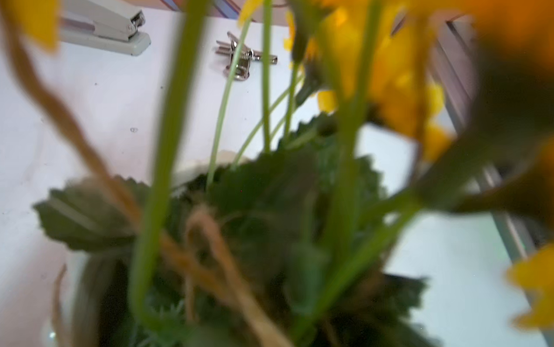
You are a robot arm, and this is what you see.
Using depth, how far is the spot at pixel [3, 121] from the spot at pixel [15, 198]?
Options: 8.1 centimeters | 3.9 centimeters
8.1 centimeters
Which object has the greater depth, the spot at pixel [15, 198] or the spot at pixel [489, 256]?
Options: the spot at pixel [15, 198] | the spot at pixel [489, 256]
the spot at pixel [489, 256]
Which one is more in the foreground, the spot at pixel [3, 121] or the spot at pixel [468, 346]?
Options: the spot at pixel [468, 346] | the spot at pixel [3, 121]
the spot at pixel [468, 346]
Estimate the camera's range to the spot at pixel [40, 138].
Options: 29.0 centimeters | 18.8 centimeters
18.8 centimeters
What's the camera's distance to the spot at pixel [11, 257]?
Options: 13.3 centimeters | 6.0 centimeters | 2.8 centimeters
13.3 centimeters
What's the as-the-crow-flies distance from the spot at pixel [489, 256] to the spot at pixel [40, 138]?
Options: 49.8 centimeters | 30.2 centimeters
30.2 centimeters
